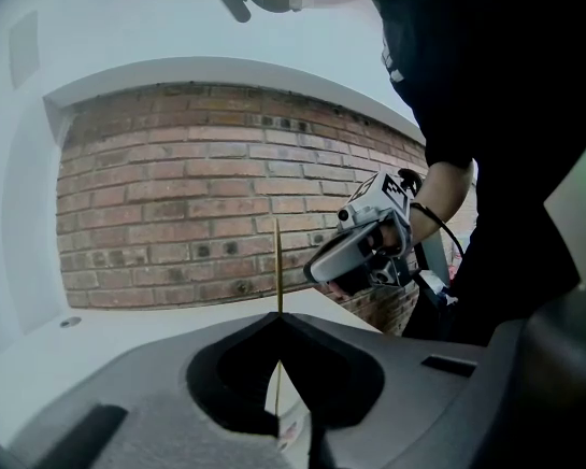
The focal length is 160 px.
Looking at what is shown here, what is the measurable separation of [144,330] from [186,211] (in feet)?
1.042

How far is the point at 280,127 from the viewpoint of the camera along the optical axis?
49.2 centimetres

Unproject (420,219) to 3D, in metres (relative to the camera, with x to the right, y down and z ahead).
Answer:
(0.220, -0.024, 0.244)

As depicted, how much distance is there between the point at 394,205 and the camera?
0.200m

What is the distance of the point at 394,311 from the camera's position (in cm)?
77.3

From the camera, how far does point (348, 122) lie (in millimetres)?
623

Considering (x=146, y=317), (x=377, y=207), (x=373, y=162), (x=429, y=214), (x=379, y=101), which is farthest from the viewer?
(x=373, y=162)

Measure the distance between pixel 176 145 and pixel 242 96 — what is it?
0.279 meters

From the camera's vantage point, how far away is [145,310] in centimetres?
32.6

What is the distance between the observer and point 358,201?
236 millimetres

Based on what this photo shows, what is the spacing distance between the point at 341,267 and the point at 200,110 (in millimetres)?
576

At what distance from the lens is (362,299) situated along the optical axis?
2.155ft

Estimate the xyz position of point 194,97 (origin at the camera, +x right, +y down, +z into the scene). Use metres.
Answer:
(-0.305, -0.441, 0.368)

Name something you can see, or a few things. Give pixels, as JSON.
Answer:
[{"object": "spoon", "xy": [279, 261]}]

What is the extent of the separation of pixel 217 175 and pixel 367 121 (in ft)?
2.457

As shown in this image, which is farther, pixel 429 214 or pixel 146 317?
pixel 146 317

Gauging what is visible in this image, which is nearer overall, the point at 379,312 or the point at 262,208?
the point at 262,208

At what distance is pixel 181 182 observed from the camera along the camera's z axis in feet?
1.221
